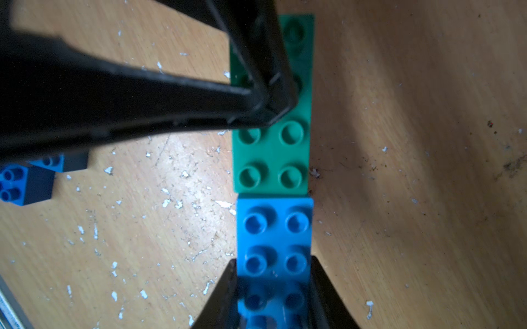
How far off is the green brick at (269, 151) from the hand's fingertips?
(a) 0.029 metres
(b) 0.060 metres
b
In the wrist view, how should the gripper be shifted to sit in line with the square dark blue lego brick at (273, 221)?
(a) right by 0.002 metres; down by 0.038 metres
(b) right by 0.002 metres; up by 0.038 metres
b
How far away from the viewer does the square dark blue lego brick at (273, 221) sit?
(a) 0.070 metres
(b) 0.047 metres
a
